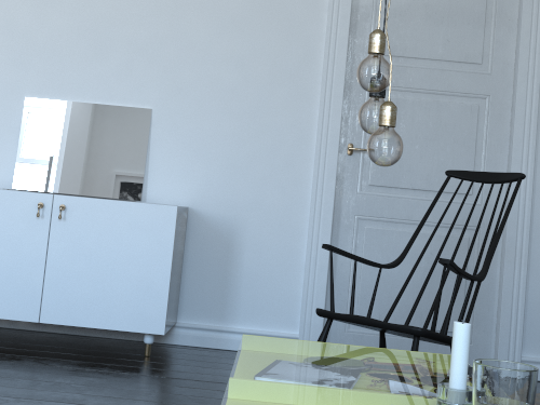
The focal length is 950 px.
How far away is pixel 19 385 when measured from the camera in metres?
3.70

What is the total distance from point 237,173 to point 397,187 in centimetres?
88

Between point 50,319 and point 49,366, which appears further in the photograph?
point 50,319

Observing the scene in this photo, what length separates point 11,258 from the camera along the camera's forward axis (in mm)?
4574

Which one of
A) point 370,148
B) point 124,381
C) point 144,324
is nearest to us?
point 370,148

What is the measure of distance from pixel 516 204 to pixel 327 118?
1.10 meters

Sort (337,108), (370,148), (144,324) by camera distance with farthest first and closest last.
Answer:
(337,108) > (144,324) > (370,148)

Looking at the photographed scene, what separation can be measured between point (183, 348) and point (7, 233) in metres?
1.10

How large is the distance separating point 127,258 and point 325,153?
4.03 feet

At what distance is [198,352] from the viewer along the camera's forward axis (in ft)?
16.2

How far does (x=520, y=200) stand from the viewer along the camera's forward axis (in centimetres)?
509

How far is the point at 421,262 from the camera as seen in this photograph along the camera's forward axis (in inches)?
203

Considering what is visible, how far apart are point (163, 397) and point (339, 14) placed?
93.9 inches

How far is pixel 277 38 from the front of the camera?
16.8 feet

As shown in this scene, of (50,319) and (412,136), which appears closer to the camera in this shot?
(50,319)

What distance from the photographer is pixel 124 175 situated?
5095 mm

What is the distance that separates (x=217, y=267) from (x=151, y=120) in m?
0.87

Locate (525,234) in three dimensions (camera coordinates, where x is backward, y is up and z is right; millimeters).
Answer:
(-5082, -168, 1353)

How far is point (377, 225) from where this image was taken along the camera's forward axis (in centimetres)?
518

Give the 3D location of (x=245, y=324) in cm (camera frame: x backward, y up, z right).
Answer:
(-512, -64, -13)

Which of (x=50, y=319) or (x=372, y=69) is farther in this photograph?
(x=50, y=319)

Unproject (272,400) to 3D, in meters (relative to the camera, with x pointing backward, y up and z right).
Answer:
(-7.02, -1.42, 0.02)

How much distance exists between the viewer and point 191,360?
4.67 meters
